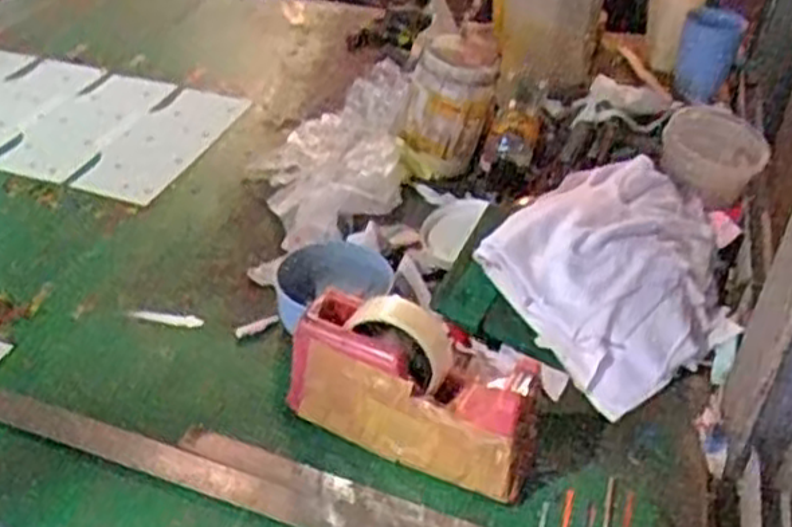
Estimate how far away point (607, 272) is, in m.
0.860
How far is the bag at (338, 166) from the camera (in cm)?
103.3
